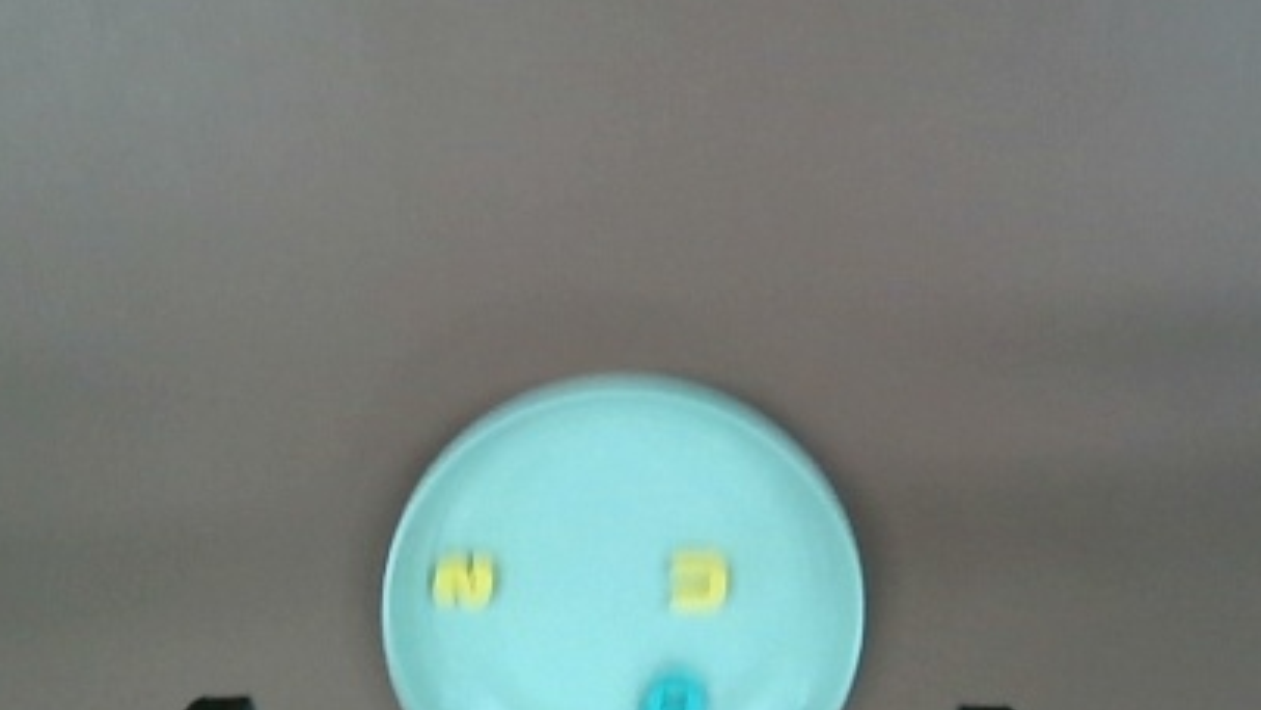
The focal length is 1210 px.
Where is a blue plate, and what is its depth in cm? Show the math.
Location: (621, 583)
Endpoints: (384, 608), (860, 608)
Span in the image = 860 - 384 = 476 px
Real span ~ 19.7 cm
Depth = focal length * real span / span in the image = 1210 * 19.7 / 476 = 50.1 cm
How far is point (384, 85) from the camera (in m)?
0.487
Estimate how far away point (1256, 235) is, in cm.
50.2
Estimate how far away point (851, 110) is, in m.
0.492
